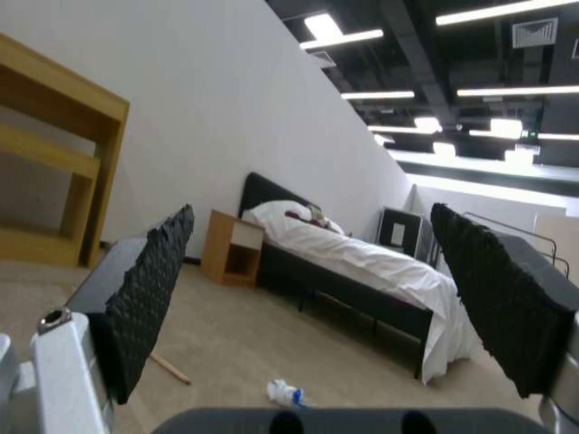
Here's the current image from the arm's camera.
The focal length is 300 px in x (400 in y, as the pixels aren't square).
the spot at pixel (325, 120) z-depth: 3.84 meters
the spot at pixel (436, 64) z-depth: 5.49 meters
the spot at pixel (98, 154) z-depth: 1.86 meters
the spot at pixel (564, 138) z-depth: 5.86 meters
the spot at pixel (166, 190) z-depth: 2.38 meters
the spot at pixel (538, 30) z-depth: 4.04 meters
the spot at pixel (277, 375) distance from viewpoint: 1.22 meters
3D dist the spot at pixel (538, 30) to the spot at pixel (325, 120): 3.12 meters
